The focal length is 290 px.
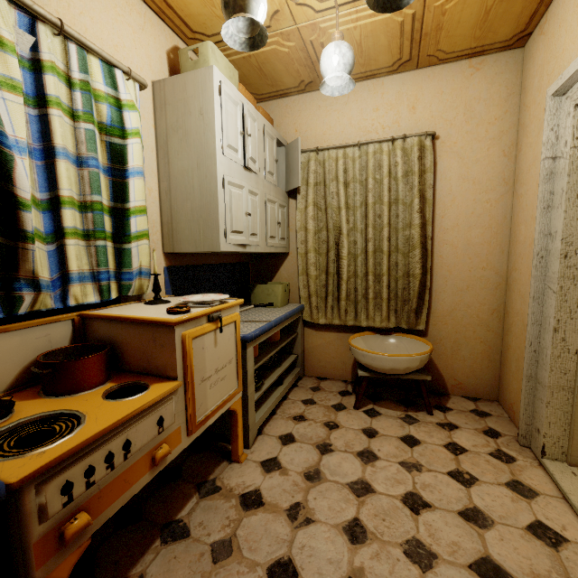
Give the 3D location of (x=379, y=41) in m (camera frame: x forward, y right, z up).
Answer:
(2.19, 0.69, 1.88)

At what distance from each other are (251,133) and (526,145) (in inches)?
81.3

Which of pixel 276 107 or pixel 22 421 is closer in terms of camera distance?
pixel 22 421

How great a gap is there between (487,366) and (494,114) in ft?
7.04

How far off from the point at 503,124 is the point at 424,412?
246cm

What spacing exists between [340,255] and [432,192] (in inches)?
37.4

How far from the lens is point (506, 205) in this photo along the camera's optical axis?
2.42 m

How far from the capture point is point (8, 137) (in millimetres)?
1109

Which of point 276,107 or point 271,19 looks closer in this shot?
point 271,19

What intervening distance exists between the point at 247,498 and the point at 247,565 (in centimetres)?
35

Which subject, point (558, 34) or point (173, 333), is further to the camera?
point (558, 34)

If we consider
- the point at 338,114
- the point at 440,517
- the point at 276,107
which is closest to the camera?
the point at 440,517

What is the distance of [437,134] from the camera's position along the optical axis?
253 cm

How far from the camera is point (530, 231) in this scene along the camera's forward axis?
207 centimetres

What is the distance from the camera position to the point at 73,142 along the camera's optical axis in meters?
1.41

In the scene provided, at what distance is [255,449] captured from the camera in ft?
6.54

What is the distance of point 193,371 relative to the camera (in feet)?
4.49

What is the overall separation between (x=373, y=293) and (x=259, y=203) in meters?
1.35

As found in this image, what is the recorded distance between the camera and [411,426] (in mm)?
2229

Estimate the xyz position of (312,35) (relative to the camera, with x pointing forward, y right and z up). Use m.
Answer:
(2.12, 0.17, 1.86)

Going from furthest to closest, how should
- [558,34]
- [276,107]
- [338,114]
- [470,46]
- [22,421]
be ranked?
[276,107], [338,114], [470,46], [558,34], [22,421]

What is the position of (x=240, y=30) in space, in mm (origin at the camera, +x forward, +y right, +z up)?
(1329, -222, 1190)

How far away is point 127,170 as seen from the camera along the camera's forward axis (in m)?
1.61
